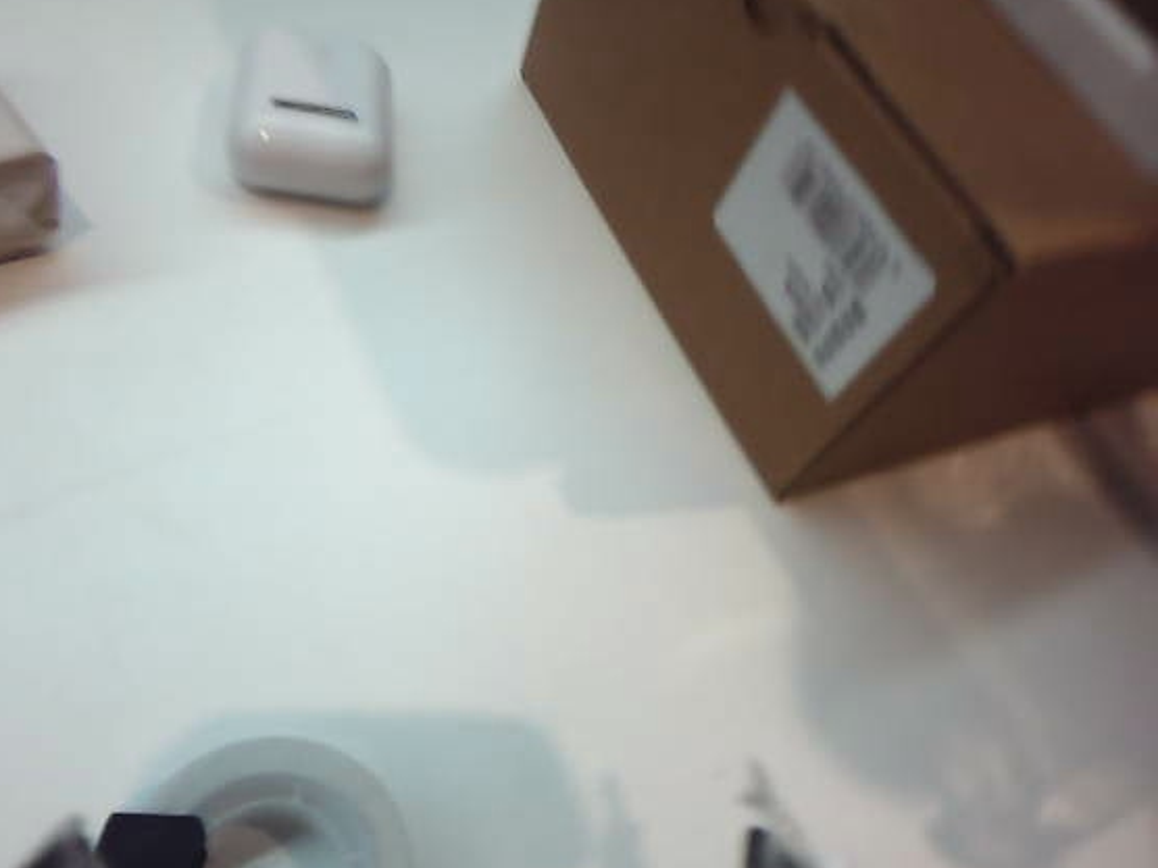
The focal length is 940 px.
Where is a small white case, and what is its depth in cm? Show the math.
Position in the image: (309, 132)
Edges: (234, 105), (390, 127)
Span in pixels = √((390 - 234)² + (127 - 105)²) = 158 px
Physical span ≈ 3.9 cm
Distance = focal length · physical span / span in pixels = 940 · 3.9 / 158 = 23.2 cm
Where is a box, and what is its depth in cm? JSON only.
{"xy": [888, 230], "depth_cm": 18.8}
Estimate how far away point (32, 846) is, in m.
0.162
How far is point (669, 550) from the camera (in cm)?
22.6
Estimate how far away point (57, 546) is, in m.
0.189
